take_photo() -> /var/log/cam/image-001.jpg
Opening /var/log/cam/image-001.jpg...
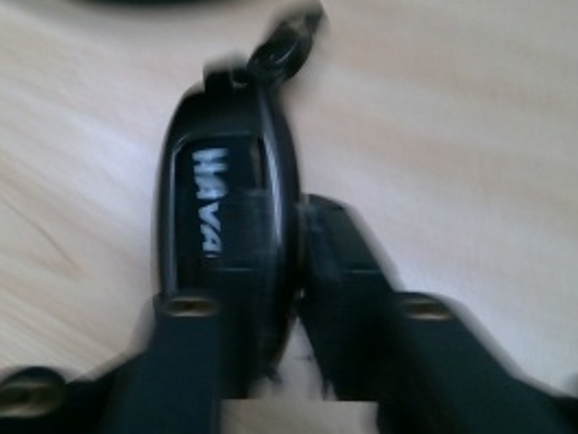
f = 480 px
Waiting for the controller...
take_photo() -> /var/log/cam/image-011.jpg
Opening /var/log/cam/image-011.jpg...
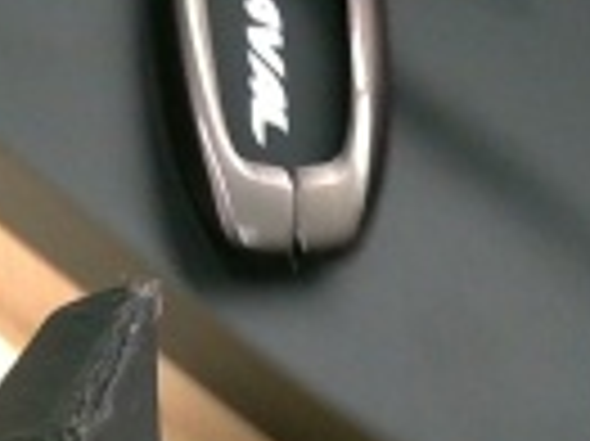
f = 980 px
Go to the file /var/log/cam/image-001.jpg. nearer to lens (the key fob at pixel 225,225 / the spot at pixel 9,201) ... the key fob at pixel 225,225
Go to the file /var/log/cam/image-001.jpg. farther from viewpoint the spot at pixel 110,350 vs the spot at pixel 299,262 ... the spot at pixel 110,350
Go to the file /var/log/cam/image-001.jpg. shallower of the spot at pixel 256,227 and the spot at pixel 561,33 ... the spot at pixel 256,227
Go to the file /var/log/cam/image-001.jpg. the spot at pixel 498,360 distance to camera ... 6.5 centimetres
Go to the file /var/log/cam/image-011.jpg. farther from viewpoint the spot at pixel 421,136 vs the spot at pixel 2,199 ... the spot at pixel 421,136
